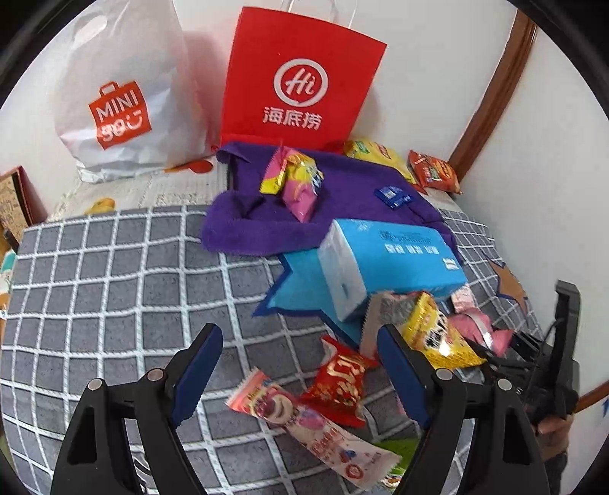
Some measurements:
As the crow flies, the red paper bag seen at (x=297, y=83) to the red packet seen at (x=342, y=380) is 38.4 cm.
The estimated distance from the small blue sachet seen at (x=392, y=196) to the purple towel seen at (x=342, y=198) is 10.0 cm.
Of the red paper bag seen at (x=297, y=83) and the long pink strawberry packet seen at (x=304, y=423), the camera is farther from the red paper bag.
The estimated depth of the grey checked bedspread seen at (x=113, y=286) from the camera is 17.0 cm.
